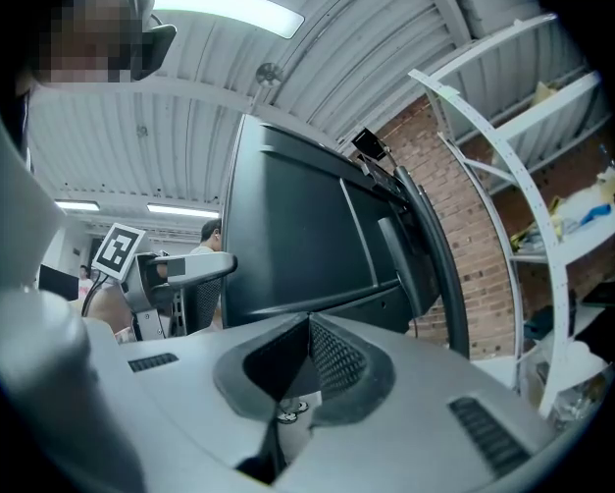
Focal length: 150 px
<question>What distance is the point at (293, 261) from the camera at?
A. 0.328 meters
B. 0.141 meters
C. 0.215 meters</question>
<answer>C.</answer>
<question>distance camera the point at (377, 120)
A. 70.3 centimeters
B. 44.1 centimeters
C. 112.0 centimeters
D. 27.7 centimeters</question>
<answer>C.</answer>
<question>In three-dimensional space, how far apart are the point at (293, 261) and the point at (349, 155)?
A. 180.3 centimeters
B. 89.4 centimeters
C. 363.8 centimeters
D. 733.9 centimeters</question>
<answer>A.</answer>
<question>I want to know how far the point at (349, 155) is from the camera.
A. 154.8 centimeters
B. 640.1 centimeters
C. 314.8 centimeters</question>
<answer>A.</answer>
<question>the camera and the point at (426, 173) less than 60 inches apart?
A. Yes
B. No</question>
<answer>A.</answer>
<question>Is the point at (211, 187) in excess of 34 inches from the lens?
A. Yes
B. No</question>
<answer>A.</answer>
